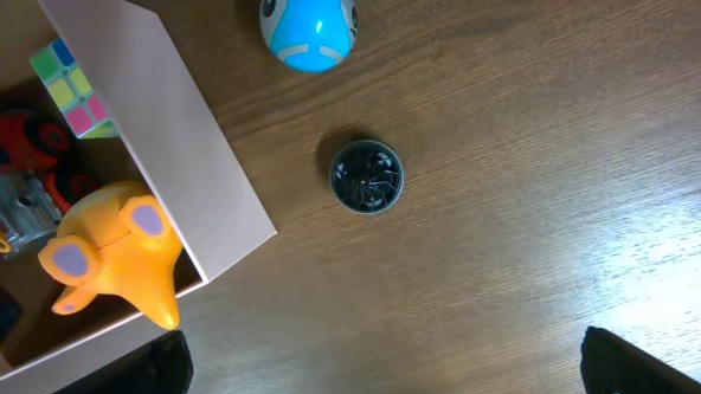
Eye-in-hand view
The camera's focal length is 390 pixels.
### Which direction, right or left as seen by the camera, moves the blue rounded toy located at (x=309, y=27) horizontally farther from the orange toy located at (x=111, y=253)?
right

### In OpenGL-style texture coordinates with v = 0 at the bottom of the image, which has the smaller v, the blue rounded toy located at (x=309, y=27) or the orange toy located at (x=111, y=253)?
the orange toy

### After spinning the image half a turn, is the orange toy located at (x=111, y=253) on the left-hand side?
no

